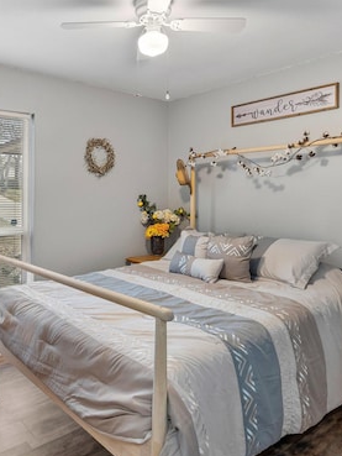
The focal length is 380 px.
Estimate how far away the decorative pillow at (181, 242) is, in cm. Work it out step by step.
Edges: (163, 258), (202, 232)
True size ~ 40.2 cm
Size in the image = sqrt((202 - 163)**2 + (258 - 232)**2) = 47 px
Distance = focal length * true size / size in the image = 380 * 40.2 / 47 = 325.0 cm
